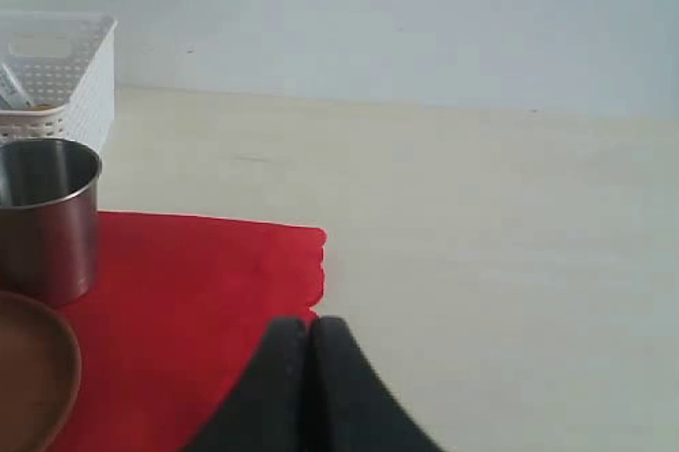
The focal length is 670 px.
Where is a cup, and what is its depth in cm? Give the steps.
Location: (29, 189)
Edges: (22, 292), (30, 139)
Apparent size = sqrt((30 - 22)^2 + (292 - 139)^2) = 153 px
True size: about 9.3 cm
Depth = focal length * true size / apparent size = 670 * 9.3 / 153 = 40.7 cm
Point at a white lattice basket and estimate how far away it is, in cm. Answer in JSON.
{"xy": [59, 53], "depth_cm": 62.7}
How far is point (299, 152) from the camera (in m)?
0.597
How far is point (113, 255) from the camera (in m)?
0.435
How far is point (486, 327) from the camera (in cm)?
41.4
